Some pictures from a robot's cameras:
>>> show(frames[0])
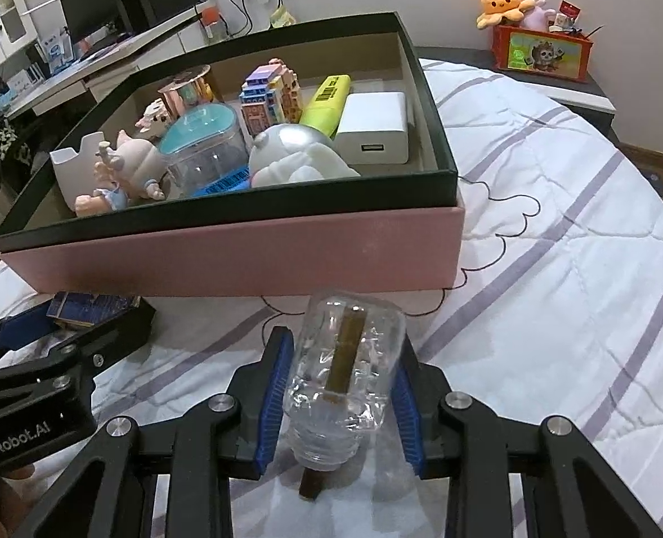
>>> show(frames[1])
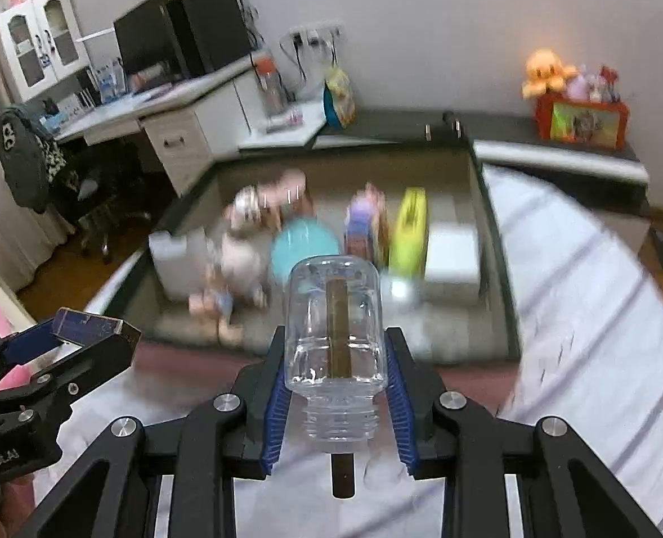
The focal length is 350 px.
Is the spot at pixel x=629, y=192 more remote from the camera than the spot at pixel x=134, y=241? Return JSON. {"value": false}
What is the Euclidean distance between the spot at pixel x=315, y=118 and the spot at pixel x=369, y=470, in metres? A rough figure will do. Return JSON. {"value_m": 1.30}
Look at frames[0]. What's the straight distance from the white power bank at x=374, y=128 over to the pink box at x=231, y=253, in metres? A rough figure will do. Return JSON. {"value_m": 0.10}
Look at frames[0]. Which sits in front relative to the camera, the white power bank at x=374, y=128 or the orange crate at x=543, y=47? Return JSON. {"value": "white power bank"}
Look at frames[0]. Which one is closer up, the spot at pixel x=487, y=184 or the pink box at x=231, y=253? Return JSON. {"value": "pink box at x=231, y=253"}
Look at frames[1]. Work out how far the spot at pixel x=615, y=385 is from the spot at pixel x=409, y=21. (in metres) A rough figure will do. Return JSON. {"value_m": 1.31}
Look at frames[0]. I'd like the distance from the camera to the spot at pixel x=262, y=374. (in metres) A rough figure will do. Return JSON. {"value_m": 0.09}
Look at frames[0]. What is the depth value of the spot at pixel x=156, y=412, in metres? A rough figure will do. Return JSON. {"value_m": 0.13}
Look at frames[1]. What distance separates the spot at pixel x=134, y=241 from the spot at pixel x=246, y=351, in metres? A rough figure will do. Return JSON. {"value_m": 1.94}
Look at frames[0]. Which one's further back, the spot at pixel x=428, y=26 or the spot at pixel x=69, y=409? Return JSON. {"value": "spot at pixel x=428, y=26"}
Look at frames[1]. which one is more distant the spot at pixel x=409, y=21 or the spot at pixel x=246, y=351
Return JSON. {"value": "spot at pixel x=409, y=21"}
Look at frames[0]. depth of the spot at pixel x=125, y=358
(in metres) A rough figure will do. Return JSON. {"value_m": 0.15}
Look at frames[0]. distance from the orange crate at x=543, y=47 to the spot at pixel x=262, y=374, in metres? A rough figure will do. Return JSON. {"value_m": 1.19}
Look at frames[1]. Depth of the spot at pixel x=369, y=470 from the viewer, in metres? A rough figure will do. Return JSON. {"value_m": 0.17}
